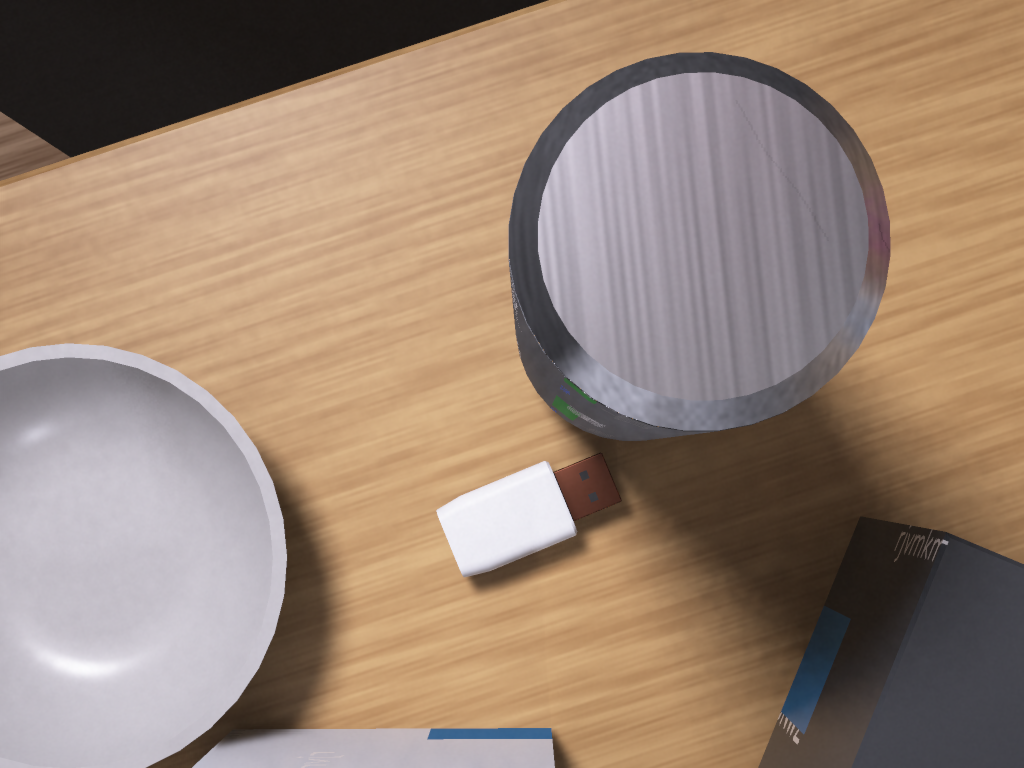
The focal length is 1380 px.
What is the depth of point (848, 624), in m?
0.29
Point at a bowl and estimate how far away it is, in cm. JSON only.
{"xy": [126, 559], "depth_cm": 31.6}
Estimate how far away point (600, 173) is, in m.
0.19
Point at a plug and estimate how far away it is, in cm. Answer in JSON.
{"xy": [524, 512], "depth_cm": 31.0}
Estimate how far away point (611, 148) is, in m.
0.19
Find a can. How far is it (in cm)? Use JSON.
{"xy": [693, 248], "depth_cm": 18.8}
